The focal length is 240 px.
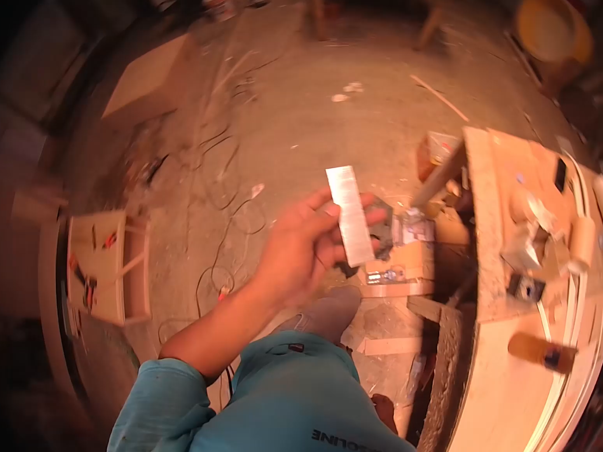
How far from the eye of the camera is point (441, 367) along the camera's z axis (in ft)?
2.295

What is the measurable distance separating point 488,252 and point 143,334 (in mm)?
1943

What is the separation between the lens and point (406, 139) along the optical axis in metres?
1.429

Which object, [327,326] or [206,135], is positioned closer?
[327,326]

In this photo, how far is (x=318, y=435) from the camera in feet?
0.548

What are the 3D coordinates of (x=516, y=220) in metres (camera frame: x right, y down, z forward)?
(0.637, -0.022, 0.498)

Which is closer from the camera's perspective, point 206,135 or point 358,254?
point 358,254

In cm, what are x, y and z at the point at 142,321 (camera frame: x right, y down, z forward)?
(-112.1, 63.9, 128.7)

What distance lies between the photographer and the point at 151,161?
4.809 ft

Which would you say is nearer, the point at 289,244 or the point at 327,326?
the point at 289,244

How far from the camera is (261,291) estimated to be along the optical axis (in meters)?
0.229

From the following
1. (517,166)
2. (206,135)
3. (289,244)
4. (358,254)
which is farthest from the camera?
(206,135)

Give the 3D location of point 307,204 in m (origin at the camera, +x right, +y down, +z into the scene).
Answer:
(0.006, -0.024, 0.264)

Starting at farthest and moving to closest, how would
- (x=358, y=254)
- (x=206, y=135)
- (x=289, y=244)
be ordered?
(x=206, y=135)
(x=358, y=254)
(x=289, y=244)

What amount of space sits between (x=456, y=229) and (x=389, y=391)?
108.6cm

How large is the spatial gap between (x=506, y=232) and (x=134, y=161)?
2241 millimetres

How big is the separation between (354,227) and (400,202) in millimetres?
1204

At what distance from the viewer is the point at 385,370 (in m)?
1.178

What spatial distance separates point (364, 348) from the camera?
1.219m

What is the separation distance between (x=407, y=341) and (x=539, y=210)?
1.050m

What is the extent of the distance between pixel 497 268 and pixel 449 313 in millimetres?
308

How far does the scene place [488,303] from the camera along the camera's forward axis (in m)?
0.504

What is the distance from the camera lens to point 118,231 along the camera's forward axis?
3.607ft
